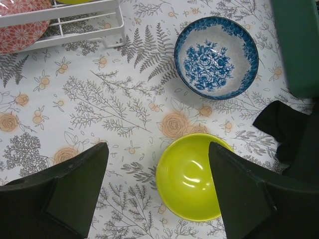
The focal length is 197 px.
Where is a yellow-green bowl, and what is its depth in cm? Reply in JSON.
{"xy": [192, 183], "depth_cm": 28.0}
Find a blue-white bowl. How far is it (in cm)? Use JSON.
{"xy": [216, 57], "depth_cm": 31.2}
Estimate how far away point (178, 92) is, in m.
0.315
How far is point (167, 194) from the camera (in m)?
0.252
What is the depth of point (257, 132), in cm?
31.9
